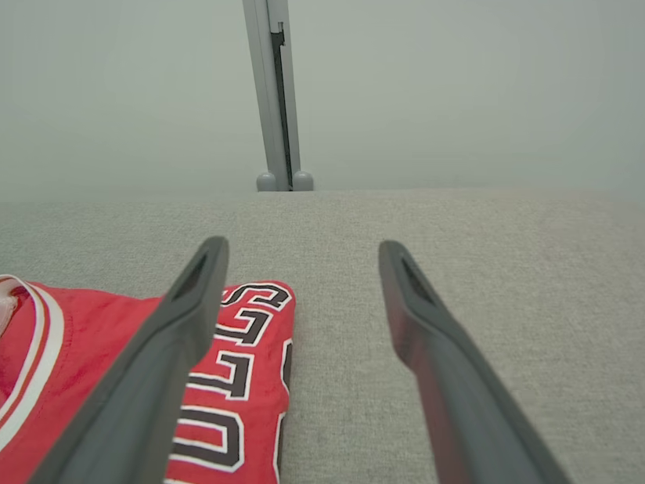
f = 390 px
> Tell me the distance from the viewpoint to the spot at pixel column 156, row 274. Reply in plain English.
Estimated at 32.1 centimeters.
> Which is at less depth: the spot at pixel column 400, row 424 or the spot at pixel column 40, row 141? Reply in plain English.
The spot at pixel column 400, row 424, by the look of it.
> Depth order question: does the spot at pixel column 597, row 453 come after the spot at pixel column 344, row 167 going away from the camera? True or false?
false
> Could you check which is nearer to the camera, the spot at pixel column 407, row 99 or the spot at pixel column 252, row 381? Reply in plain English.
The spot at pixel column 252, row 381 is closer to the camera.
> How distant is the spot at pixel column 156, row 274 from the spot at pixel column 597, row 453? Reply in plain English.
Estimated: 32.1 centimeters.
